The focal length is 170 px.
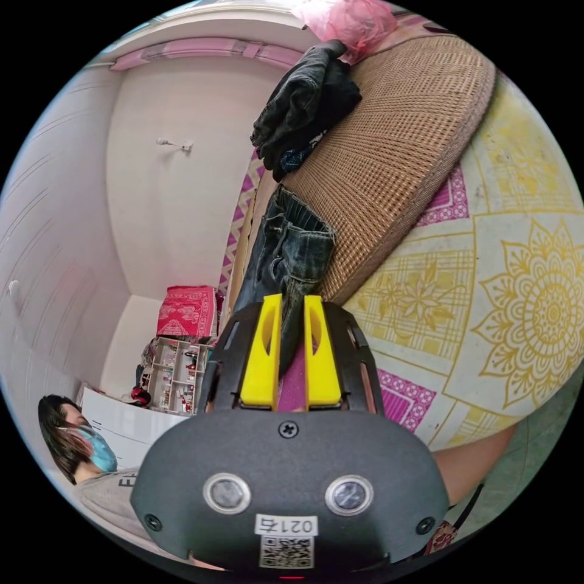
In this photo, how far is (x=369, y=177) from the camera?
0.767 feet

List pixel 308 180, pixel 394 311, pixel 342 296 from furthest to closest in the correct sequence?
pixel 308 180 → pixel 342 296 → pixel 394 311

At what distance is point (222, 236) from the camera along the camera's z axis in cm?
285.1

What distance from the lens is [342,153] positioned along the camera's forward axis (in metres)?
0.305

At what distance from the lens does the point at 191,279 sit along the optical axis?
11.498ft

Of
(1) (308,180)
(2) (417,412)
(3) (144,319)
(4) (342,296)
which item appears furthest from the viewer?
(3) (144,319)

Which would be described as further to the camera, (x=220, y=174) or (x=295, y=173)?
(x=220, y=174)

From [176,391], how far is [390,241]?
424.3 cm

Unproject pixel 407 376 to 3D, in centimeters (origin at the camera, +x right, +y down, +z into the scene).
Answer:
(12.4, 8.6, 15.6)

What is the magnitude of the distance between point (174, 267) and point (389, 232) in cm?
401.9

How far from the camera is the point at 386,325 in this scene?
0.646ft

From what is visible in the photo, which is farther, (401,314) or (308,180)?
(308,180)

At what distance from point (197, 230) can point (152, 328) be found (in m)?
2.625

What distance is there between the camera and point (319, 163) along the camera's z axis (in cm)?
40.6

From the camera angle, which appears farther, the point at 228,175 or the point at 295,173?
the point at 228,175

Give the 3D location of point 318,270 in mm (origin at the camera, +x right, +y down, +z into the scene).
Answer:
(41, -48, 294)

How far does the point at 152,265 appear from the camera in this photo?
2.949 metres

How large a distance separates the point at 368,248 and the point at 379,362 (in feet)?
0.511

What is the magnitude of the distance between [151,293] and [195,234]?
228.8cm

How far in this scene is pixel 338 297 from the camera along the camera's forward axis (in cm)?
28.3

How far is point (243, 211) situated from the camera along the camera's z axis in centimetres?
253.3

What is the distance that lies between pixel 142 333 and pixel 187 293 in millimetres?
1536

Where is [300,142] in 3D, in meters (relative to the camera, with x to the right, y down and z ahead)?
(0.021, -0.554, 0.470)
